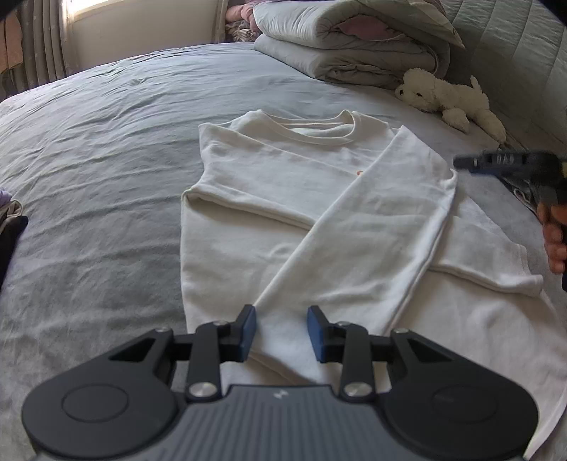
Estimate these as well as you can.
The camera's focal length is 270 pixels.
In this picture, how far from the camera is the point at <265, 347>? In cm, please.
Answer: approximately 13.4 centimetres
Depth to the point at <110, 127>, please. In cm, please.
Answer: approximately 33.1 centimetres
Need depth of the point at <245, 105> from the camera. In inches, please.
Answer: approximately 15.3 inches
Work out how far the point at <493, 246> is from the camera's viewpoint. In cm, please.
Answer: approximately 21.9 centimetres
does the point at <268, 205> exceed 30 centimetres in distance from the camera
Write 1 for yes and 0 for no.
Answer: 0
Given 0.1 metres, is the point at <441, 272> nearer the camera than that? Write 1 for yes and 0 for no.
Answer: 0
